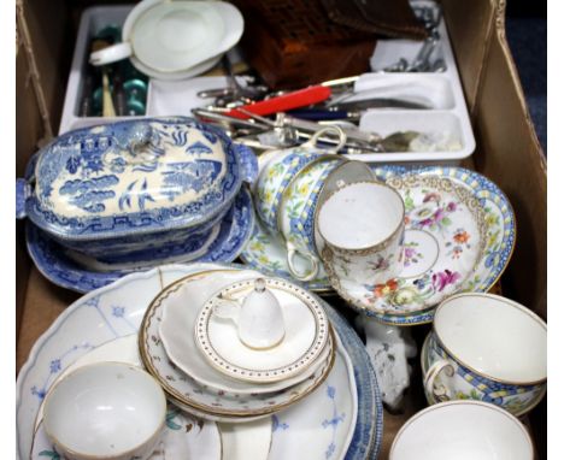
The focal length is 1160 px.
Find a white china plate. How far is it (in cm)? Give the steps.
Position in the image: (204, 394)
Opposite edges: (139, 341), (286, 406)
Size in the image = √((286 - 139)² + (406 - 341)²) = 161 px
Actual size ≈ 11.2 cm
Distance = focal length · actual size / size in the image = 1160 · 11.2 / 161 = 80.7 cm
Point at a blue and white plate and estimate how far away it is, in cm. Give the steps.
Position in the image: (97, 279)
Opposite edges: (39, 267), (251, 229)
Size in the image = √((251 - 39)² + (267 - 229)²) = 215 px
Actual size ≈ 17.9 cm
Distance = focal length · actual size / size in the image = 1160 · 17.9 / 215 = 96.6 cm
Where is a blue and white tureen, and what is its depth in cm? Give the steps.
Position in the image: (135, 187)
Opposite edges: (17, 201), (256, 172)
Size in the image = √((256 - 17)² + (201 - 172)²) = 241 px
Actual size ≈ 19.0 cm
Distance = focal length · actual size / size in the image = 1160 · 19.0 / 241 = 91.5 cm
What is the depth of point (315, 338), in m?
0.82
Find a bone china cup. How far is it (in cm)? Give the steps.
Position in the image: (486, 353)
Opposite edges: (429, 335), (546, 372)
Size in the image = √((546 - 429)² + (372 - 335)²) = 123 px
Actual size ≈ 9.4 cm
Distance = focal length · actual size / size in the image = 1160 · 9.4 / 123 = 88.7 cm
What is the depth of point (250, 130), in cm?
107.0
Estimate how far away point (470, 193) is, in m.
0.95
